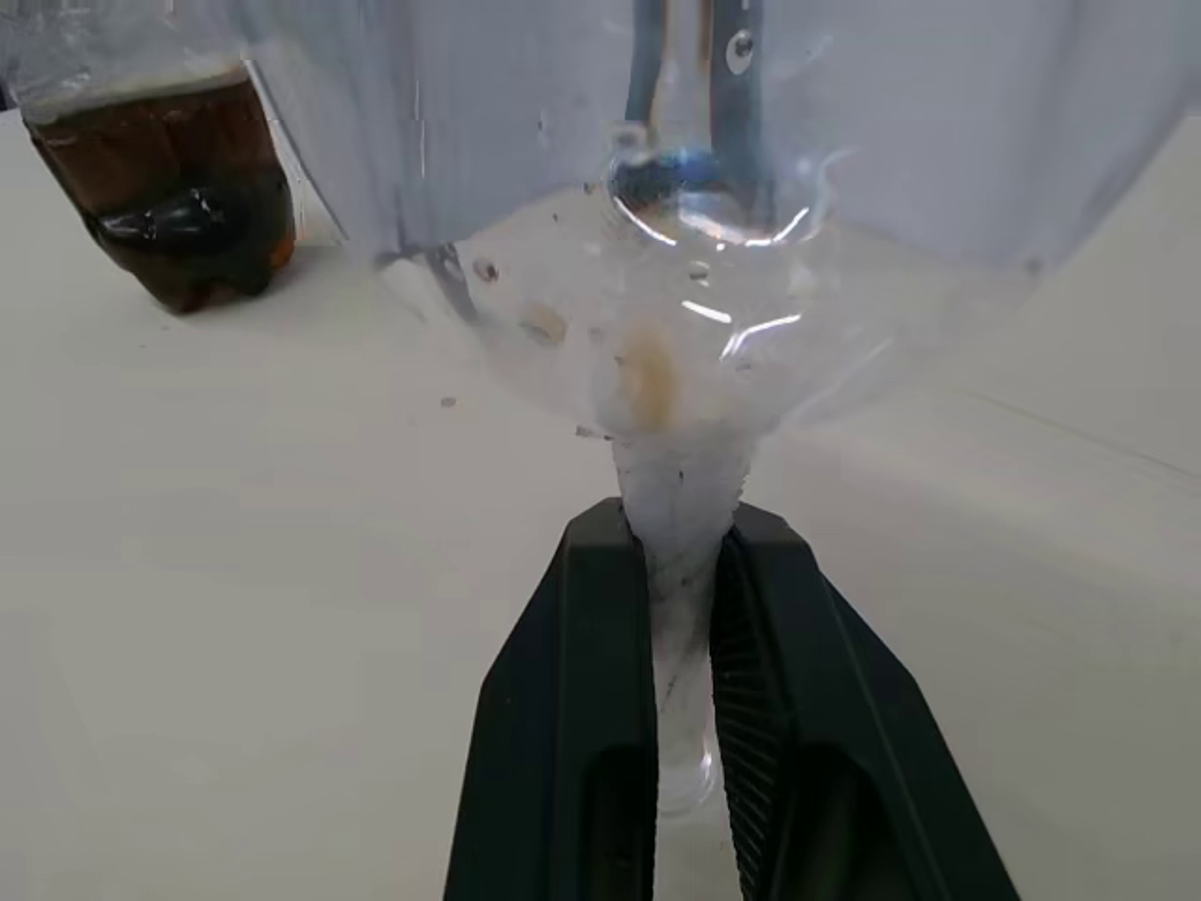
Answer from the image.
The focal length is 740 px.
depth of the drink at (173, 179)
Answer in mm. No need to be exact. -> 245 mm
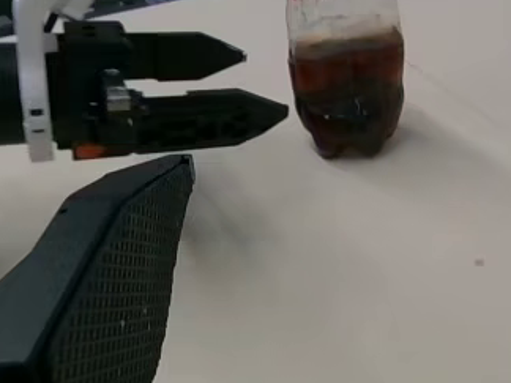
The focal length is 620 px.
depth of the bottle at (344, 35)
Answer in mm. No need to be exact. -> 355 mm
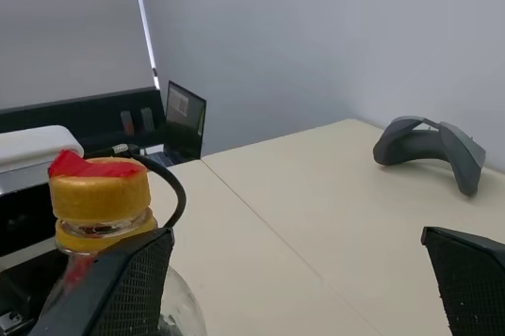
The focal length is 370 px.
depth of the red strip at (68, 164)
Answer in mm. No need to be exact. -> 108 mm
